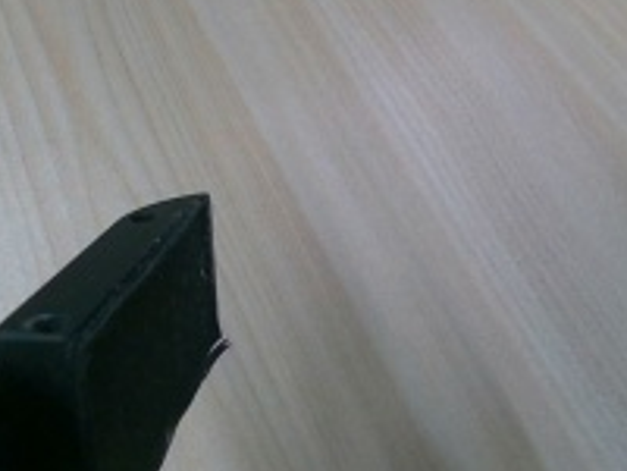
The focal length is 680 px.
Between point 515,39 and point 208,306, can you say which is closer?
point 208,306

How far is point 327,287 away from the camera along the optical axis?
0.160m

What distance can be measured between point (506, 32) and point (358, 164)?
0.194ft

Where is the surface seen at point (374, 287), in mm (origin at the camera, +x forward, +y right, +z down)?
(159, 15, 12)

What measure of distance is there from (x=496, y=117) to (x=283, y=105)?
0.183 ft

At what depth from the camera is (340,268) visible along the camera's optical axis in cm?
16.1

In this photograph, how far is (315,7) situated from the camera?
7.45 inches

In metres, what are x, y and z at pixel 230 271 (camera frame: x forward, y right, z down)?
(0.163, -0.018, 0.008)

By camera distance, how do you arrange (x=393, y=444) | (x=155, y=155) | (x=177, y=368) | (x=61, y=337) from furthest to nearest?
(x=155, y=155) > (x=393, y=444) > (x=177, y=368) > (x=61, y=337)

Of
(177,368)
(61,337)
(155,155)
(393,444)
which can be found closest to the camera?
(61,337)

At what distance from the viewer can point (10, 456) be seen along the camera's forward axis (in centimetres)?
7.1

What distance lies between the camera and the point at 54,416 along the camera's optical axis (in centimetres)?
6.9

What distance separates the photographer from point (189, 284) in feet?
0.298

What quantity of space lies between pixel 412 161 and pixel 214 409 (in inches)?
2.91

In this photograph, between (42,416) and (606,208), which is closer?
(42,416)

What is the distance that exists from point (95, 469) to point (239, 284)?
3.61 inches

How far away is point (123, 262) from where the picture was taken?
81mm

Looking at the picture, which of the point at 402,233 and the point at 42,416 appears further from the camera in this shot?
the point at 402,233

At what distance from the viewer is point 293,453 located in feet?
0.484

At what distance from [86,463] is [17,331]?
1.4cm

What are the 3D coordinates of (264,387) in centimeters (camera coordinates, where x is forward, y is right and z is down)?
(15.3, -1.0, 3.2)

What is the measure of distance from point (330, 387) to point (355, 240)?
34mm

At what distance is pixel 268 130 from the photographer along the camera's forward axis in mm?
176
